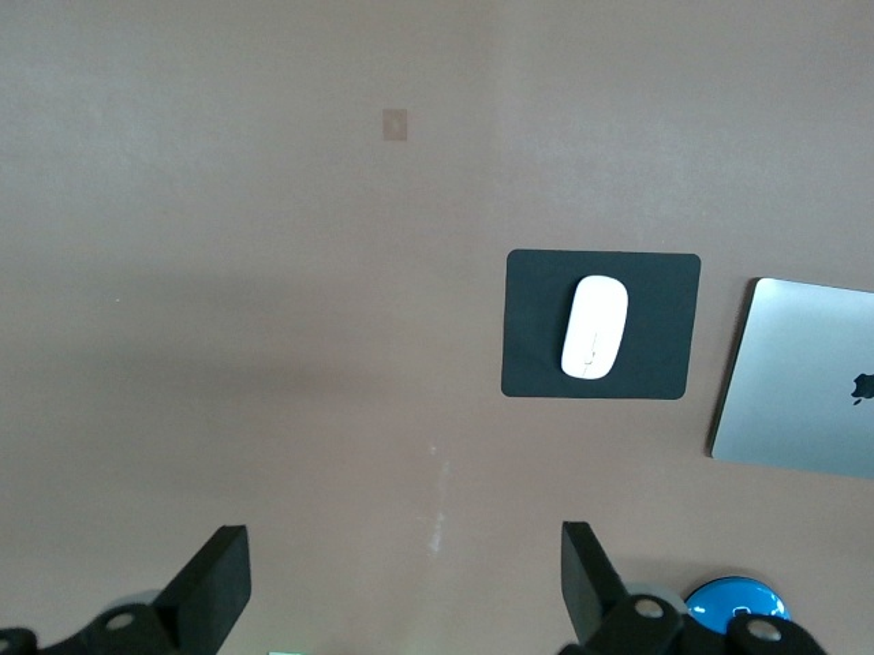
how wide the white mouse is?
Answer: around 60 mm
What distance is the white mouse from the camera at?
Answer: around 552 mm
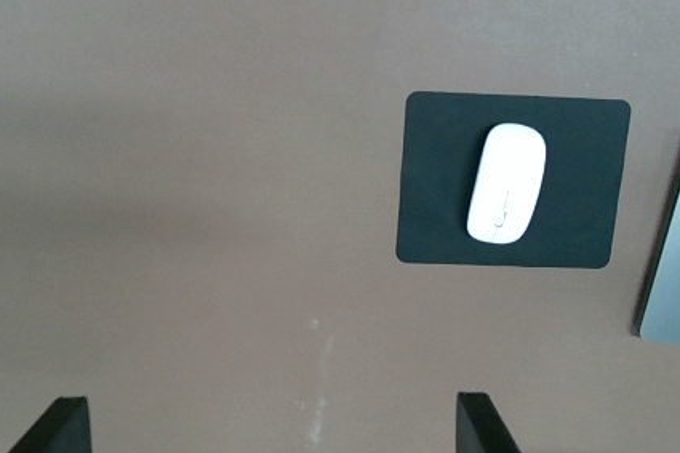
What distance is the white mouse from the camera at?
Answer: around 555 mm
